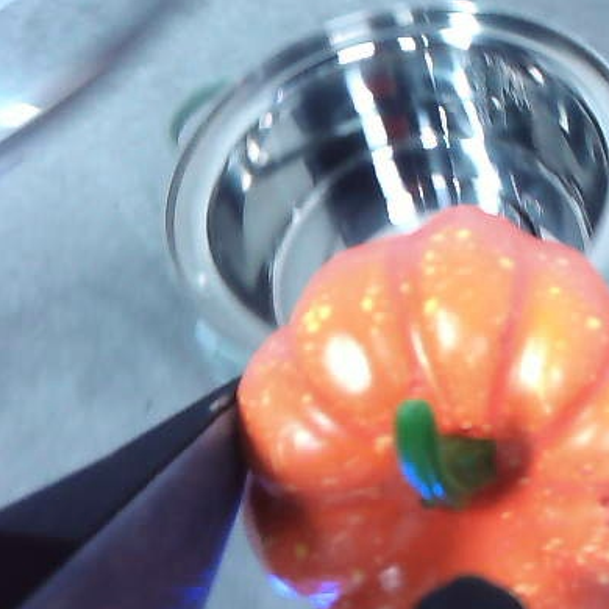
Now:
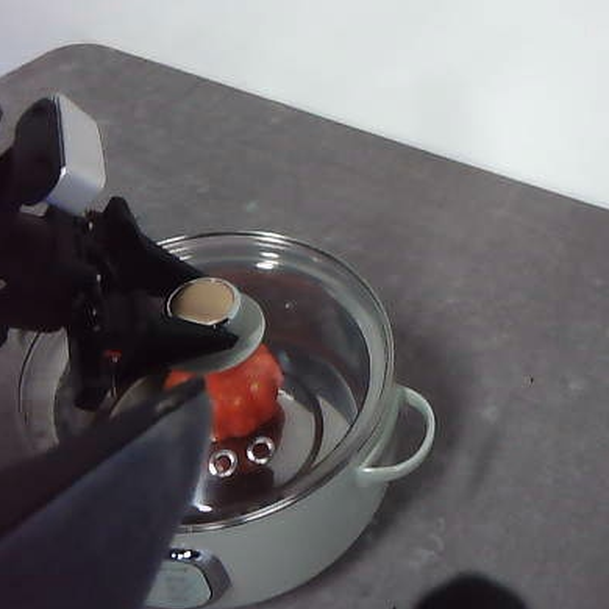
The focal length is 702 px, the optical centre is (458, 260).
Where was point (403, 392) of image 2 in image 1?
out of view
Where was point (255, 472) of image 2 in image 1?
hidden
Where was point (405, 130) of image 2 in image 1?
out of view
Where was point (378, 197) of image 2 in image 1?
out of view
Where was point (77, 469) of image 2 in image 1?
on the gripper
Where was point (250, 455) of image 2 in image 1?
hidden
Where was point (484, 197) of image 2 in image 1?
out of view
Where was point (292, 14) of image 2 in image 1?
out of view
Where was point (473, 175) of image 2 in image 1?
out of view
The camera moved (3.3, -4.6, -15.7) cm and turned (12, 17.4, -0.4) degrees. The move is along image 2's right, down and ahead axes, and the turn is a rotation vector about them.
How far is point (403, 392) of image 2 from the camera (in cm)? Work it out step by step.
Same point in image 1: out of view, so can't triangulate
Depth by eye ≈ 49.9 cm
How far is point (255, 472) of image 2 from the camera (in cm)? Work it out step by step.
Same point in image 1: hidden, so can't triangulate
Depth by eye ≈ 51.3 cm
